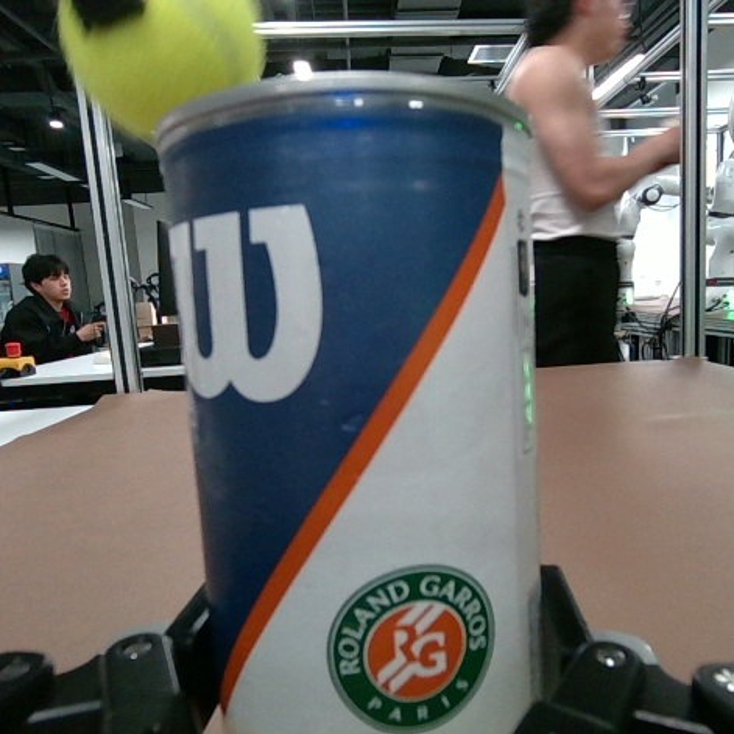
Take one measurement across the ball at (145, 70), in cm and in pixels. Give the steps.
True span ≈ 6.7 cm
Edge pixels: (70, 70), (261, 70)
Span in pixels = 261 - 70 = 191 px
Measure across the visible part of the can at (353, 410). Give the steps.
True span ≈ 6.2 cm
Edge pixels: (192, 414), (531, 407)
Span in pixels = sqrt((531 - 192)^2 + (414 - 407)^2) = 339 px
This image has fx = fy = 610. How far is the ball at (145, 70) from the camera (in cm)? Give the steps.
Depth = focal length * true span / span in pixels = 610 * 6.7 / 191 = 21.4 cm
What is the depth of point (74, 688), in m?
0.106
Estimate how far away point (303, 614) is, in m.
0.101
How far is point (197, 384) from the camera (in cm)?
10.5
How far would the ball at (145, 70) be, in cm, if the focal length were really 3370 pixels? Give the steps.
Depth = focal length * true span / span in pixels = 3370 * 6.7 / 191 = 118.2 cm
